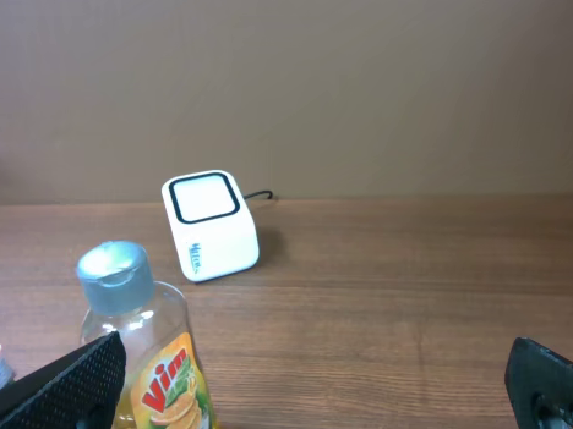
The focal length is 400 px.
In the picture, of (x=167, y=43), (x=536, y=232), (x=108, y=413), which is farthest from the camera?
(x=167, y=43)

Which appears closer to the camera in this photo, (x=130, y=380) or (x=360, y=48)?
(x=130, y=380)

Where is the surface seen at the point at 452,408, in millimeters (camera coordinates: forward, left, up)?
(282, -122, -143)

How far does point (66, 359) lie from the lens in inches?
3.17

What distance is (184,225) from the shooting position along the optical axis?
1.471ft

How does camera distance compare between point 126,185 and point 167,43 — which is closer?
point 167,43

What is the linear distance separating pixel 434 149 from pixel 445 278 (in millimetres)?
230

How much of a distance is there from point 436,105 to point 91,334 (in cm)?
50.7

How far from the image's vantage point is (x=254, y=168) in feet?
2.060

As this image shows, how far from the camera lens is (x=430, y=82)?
53.1 cm

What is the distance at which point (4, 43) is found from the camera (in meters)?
0.591

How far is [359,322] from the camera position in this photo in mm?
374

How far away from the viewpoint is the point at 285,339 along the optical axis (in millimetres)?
364

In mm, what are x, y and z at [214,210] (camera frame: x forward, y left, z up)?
(467, 82, 4)

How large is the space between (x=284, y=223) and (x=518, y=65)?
15.06 inches

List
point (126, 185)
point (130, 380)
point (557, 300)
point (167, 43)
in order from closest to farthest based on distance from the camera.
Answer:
point (130, 380), point (557, 300), point (167, 43), point (126, 185)

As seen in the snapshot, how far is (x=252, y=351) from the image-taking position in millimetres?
354

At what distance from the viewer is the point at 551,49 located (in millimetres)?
490

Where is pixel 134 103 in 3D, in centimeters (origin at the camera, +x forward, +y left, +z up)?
(60.6, 22.5, 16.6)

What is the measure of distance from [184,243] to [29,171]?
414 millimetres

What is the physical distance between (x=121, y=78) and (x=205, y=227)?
0.297 metres

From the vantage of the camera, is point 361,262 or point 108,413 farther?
point 361,262

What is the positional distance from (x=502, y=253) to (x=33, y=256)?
595mm
